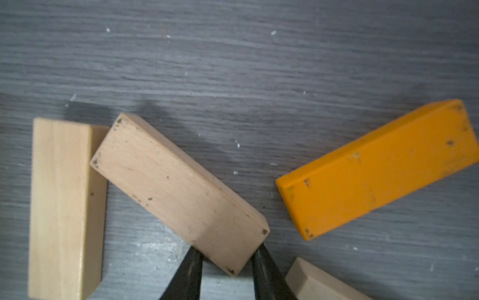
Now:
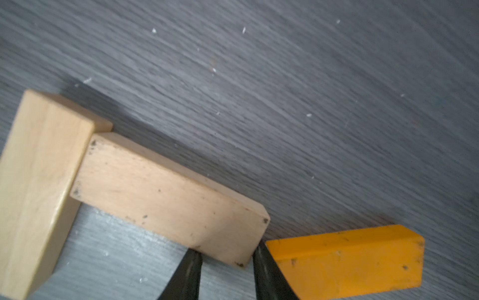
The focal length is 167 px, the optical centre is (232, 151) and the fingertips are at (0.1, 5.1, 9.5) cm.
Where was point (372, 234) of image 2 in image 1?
[397, 123]
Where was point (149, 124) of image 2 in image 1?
[132, 111]
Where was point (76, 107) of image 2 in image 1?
[72, 120]
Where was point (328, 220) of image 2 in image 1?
[341, 131]
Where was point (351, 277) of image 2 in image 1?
[385, 177]
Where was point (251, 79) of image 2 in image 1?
[203, 27]
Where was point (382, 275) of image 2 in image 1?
[424, 162]
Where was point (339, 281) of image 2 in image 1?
[371, 188]
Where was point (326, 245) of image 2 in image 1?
[341, 153]
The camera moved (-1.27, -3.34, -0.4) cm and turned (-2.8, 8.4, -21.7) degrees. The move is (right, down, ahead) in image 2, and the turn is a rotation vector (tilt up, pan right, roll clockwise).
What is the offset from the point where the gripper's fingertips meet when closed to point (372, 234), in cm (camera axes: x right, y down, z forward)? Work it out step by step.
Same point in image 1: (397, 123)
Lens distortion: small, but non-square pixels can throw off triangulation
Estimated depth ≈ 9.8 cm
Right of the camera ≈ 8.3 cm
Down from the camera ≈ 4.5 cm
Offset = (right, down, depth) − fingertips = (8.3, 4.5, 9.8) − (0.1, 5.1, 9.5) = (8.2, -0.6, 0.3) cm
Would closing now pinch that exact spot? no
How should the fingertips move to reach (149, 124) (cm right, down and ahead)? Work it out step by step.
Same point in image 1: (132, 111)
Lens distortion: small
Without the rotation = (132, 111) rotated by (2.8, -8.4, 21.7) degrees = (121, 55)
Shift in y = 55 − 124 = -69 px
Pixels from centre = 55 − 151 = -96 px
Depth = (focal length × move down − pixels from centre × move ahead) ÷ shift = (167 × (-3.34) − (-96) × (-0.4)) ÷ (-69) = (-557.78 − 38.4) ÷ (-69) = -596.18 ÷ (-69) = 8.6 cm
Right of the camera = (x − centre x) × depth ÷ focal length = (149 − 232) × 8.6 ÷ 167 = -4.3 cm
Down from the camera = (y − centre y) × depth ÷ focal length = (124 − 151) × 8.6 ÷ 167 = -1.4 cm
Offset = (right, down, depth) − fingertips = (-4.3, -1.4, 8.6) − (0.1, 5.1, 9.5) = (-4.4, -6.5, -0.9) cm
Would closing now pinch that exact spot? no
